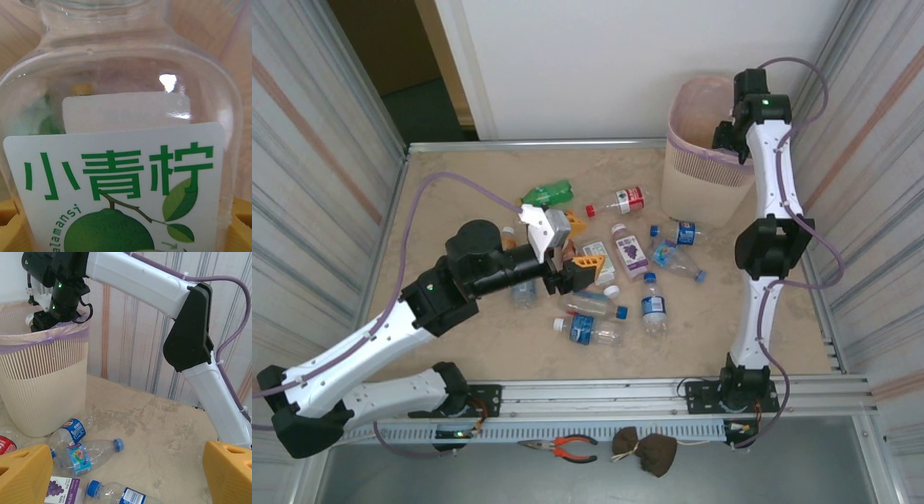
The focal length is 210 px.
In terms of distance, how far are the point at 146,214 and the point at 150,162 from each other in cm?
1.6

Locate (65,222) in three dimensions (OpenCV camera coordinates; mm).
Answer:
(-17, 27, 57)

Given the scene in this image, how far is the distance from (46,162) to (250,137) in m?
0.329

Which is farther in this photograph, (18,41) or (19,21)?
(18,41)

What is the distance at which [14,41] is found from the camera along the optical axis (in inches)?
7.28

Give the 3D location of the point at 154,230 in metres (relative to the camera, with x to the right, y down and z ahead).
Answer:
(0.008, 0.029, 0.058)

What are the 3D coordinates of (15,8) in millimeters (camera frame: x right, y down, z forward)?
(-80, -85, 149)

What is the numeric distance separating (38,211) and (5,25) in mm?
165

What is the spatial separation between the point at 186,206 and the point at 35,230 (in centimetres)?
4.3

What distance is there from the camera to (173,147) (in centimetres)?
5.3

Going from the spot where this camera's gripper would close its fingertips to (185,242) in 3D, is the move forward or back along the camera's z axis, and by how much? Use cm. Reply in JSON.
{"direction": "back", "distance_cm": 3.6}

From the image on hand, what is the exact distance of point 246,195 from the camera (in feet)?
1.005

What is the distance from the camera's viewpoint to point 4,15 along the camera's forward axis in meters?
0.153

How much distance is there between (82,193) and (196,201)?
0.031 meters

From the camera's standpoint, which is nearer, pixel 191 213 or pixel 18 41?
pixel 191 213

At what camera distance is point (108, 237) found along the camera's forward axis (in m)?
0.058

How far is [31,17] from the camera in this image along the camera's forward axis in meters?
0.160

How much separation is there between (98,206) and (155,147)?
0.075 ft

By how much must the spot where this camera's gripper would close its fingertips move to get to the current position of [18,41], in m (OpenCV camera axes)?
(-0.099, -0.110, 0.092)

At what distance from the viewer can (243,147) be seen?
309 mm

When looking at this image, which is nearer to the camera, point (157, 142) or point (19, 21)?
point (157, 142)

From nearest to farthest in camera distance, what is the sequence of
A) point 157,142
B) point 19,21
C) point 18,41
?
point 157,142 < point 19,21 < point 18,41

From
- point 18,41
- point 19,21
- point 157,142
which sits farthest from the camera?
point 18,41

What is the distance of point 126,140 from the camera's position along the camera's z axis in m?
0.052

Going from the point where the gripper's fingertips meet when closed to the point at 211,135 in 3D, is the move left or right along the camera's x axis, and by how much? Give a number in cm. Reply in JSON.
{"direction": "right", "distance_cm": 2.0}

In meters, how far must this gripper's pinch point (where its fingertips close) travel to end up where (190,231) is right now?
0.040

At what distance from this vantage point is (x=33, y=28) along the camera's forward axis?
0.173 meters
